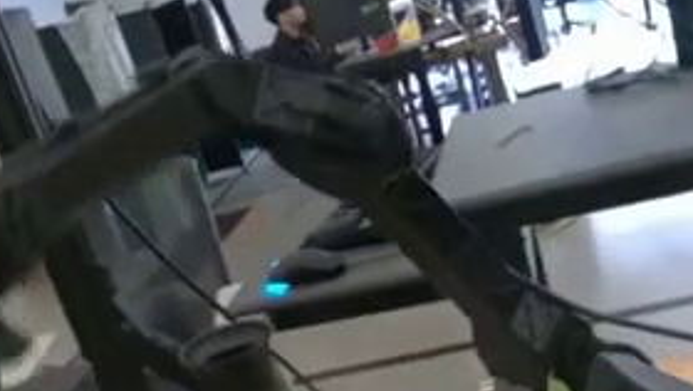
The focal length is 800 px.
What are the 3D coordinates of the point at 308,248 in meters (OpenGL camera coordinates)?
(-0.060, -0.081, -1.206)

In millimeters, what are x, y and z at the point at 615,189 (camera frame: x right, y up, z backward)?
(320, 5, -1002)

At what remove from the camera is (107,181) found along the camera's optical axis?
1.338ft

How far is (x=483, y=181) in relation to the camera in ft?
3.568

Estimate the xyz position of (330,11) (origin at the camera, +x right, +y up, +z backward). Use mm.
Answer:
(-84, 834, -3746)

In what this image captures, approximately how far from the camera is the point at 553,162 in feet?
3.541

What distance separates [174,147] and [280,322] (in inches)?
28.94

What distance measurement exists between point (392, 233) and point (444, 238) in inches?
1.37

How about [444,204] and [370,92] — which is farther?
[444,204]

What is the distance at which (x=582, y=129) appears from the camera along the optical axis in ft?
3.944

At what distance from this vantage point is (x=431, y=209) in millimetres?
539

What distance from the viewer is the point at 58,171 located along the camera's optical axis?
1.285ft

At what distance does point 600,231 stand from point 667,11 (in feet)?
7.074

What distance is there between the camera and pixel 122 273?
0.678 metres

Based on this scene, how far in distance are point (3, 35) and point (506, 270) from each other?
1.366ft

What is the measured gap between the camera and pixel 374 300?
3.581ft

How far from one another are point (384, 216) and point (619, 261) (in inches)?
110.44

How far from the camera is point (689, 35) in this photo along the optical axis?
1.413 metres

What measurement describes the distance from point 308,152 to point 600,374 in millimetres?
386
